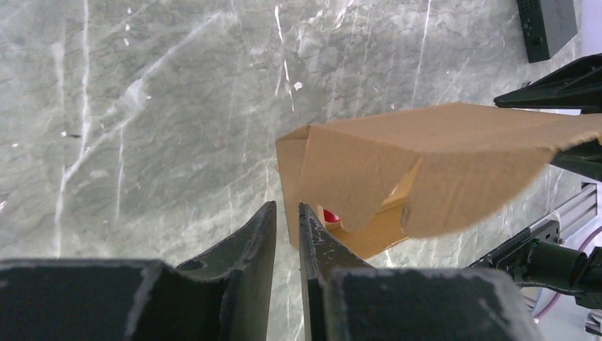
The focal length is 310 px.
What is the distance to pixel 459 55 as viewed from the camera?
1.181 feet

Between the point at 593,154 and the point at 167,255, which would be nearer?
the point at 167,255

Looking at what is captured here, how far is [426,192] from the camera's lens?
12.0 cm

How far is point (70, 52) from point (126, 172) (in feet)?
0.250

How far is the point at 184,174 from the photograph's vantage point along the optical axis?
214mm

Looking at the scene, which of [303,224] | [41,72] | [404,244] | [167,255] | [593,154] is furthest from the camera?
[404,244]

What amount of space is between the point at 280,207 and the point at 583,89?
9.77 inches

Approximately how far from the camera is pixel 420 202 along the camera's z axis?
4.75 inches

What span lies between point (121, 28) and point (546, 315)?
728 millimetres

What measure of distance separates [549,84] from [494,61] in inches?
6.77

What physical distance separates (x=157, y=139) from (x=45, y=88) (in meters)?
0.065

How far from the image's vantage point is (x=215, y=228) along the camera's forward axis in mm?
229

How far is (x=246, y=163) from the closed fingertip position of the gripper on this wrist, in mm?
97

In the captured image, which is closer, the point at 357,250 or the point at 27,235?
the point at 27,235

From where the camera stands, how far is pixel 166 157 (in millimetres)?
208

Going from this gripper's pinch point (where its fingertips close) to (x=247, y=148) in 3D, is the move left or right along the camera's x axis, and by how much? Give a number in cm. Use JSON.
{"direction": "left", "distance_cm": 3.5}

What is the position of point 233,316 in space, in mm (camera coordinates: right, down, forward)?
(-12, 26, 56)

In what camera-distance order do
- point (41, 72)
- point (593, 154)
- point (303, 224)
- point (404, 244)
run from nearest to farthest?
1. point (303, 224)
2. point (41, 72)
3. point (593, 154)
4. point (404, 244)

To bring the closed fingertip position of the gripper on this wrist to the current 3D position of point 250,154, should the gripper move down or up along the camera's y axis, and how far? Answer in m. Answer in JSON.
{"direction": "up", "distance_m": 0.031}

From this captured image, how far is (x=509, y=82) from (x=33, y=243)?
53.4 cm

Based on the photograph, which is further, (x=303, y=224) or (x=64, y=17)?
(x=64, y=17)

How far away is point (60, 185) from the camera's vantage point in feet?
0.589

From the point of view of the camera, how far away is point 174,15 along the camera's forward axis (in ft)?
0.668

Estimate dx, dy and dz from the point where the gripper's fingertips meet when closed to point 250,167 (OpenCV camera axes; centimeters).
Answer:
(-3.2, -2.1, 9.0)

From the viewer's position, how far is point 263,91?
239 millimetres

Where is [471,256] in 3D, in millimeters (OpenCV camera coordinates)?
(227, 111, 405)

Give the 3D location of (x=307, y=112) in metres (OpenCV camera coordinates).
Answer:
(0.006, -0.051, 0.261)
